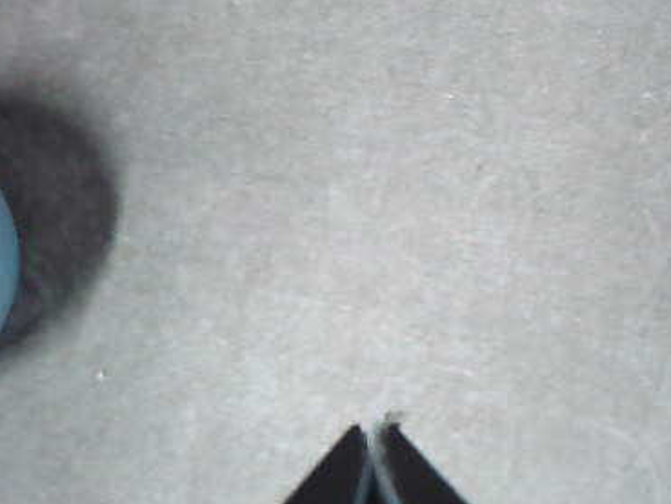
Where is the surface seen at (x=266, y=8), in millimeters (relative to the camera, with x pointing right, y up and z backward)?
(-27, 97, -334)

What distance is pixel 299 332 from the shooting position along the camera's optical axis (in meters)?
0.307

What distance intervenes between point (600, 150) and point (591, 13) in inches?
1.98

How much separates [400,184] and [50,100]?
0.521ft

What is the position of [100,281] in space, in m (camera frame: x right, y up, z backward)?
(-0.094, -0.012, -0.336)

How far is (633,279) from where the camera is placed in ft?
0.898

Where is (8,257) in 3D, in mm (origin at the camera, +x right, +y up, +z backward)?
(-124, -2, -318)

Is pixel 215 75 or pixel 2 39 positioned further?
pixel 2 39

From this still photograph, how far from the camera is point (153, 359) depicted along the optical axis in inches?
12.71

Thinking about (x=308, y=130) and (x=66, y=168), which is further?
(x=66, y=168)

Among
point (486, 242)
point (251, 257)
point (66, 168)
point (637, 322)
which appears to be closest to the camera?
point (637, 322)

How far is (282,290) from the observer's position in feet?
1.023

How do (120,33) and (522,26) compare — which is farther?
(120,33)

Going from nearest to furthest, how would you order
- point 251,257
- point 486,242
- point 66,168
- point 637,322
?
point 637,322
point 486,242
point 251,257
point 66,168

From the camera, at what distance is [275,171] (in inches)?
12.63

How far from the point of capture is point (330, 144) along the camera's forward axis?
316 mm

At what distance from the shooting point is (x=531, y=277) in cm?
28.4

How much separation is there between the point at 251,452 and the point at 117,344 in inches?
2.80

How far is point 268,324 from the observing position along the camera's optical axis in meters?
0.311

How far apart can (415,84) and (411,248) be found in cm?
6.2

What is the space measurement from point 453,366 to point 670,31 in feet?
0.456

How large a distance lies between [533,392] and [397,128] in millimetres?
109

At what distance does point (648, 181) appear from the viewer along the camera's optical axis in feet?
0.912
